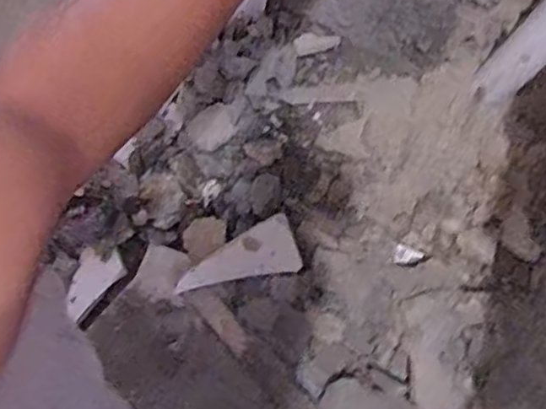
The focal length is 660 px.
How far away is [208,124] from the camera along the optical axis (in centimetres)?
74.1

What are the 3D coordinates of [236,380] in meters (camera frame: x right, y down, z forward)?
(-0.039, 0.187, 0.699)

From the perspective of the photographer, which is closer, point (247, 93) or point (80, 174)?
point (80, 174)

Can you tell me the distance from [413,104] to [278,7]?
0.20 meters

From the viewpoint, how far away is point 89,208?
0.71 metres

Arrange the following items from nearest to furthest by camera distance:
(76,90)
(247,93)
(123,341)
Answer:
1. (76,90)
2. (123,341)
3. (247,93)

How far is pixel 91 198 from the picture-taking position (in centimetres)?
70.6

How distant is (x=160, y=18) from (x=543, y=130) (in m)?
0.61

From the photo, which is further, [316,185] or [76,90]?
[316,185]

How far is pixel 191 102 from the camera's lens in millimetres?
754

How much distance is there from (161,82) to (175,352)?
0.40 m

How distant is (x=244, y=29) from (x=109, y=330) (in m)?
0.40

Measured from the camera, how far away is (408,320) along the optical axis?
717mm

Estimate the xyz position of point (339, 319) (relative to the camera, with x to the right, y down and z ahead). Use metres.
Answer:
(0.068, 0.120, 0.701)

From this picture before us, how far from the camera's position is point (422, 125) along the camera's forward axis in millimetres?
802

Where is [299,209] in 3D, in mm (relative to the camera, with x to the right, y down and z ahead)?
(27, 5, 725)

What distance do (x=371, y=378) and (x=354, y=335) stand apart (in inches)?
1.81

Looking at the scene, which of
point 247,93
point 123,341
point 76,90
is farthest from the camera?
point 247,93

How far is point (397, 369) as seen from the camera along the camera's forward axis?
69.8 centimetres

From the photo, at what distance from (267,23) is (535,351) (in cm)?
47.9

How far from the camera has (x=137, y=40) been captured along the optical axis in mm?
354

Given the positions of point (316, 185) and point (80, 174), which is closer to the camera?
point (80, 174)

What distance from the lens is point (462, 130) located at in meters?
0.81
